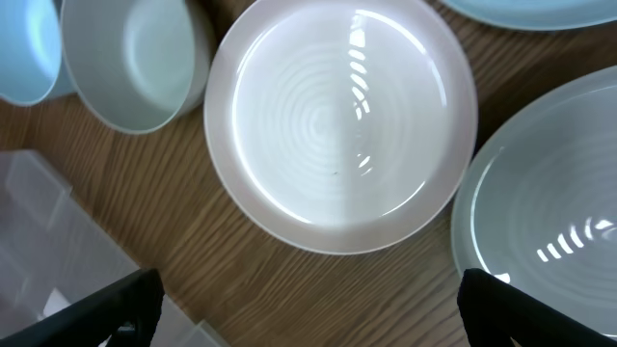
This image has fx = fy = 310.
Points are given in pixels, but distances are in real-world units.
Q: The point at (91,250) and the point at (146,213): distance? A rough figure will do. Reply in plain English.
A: Close to 0.11 m.
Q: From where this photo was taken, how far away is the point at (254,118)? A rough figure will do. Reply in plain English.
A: I'd say 0.24 m.
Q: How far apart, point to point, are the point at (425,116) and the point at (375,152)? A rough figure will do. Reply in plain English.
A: Best guess: 0.04 m.
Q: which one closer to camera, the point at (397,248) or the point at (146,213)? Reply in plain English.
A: The point at (397,248) is closest.
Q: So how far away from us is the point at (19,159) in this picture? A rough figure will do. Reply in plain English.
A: 0.34 m, roughly.
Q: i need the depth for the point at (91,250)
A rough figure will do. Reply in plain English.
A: 0.36 m or so.
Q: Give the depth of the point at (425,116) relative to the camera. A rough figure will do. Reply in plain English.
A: 0.20 m, roughly.
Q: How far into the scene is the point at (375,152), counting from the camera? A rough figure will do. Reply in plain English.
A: I'd say 0.22 m.
